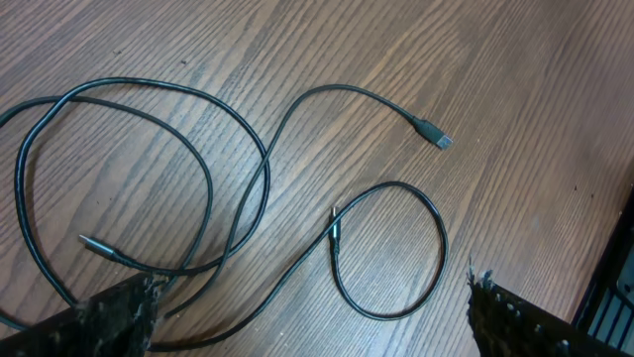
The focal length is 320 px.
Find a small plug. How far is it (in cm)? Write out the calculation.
Pixel: (426, 128)
Endpoints: (411, 119), (449, 145)
Apparent size = √((449 − 411)² + (145 − 119)²) = 46 px
Real size ≈ 5.0 cm
Depth = focal length × real size / apparent size = 320 × 5.0 / 46 = 34.8 cm
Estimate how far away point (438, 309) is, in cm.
32.7
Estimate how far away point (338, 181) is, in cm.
30.7
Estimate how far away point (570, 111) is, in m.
0.402
